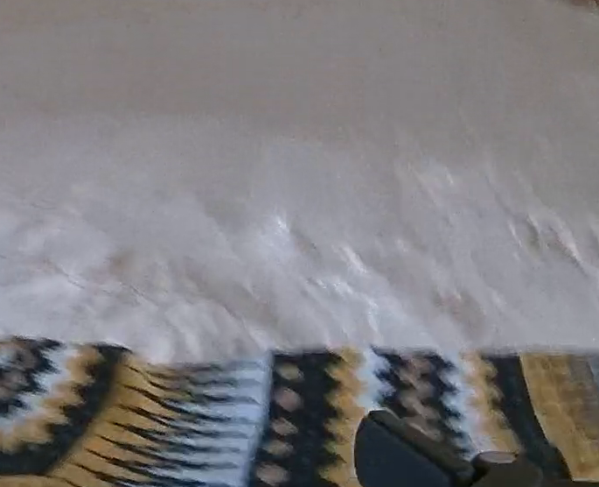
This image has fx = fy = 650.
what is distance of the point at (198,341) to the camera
36.5 cm
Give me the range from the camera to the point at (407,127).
58.0 cm
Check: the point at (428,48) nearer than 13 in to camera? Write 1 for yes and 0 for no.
0
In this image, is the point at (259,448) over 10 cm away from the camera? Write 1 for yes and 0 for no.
1
